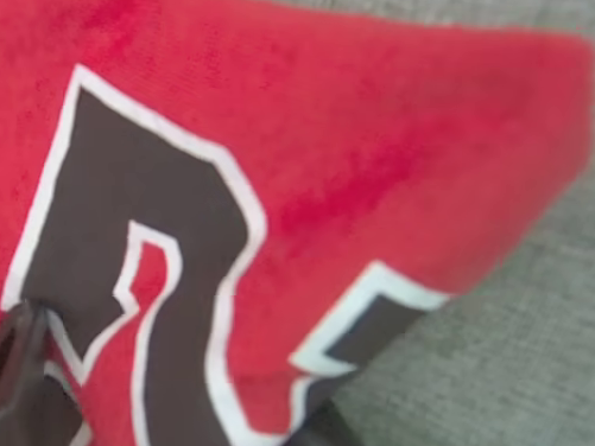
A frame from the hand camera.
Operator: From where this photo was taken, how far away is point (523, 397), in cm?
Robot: 8.2 cm
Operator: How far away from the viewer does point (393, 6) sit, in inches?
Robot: 3.3 in
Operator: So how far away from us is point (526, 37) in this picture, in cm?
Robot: 7.5 cm
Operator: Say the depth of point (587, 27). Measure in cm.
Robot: 7.7 cm
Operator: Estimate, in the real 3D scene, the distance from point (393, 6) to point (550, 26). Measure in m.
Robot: 0.018 m
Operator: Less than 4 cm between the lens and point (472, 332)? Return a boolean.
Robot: false
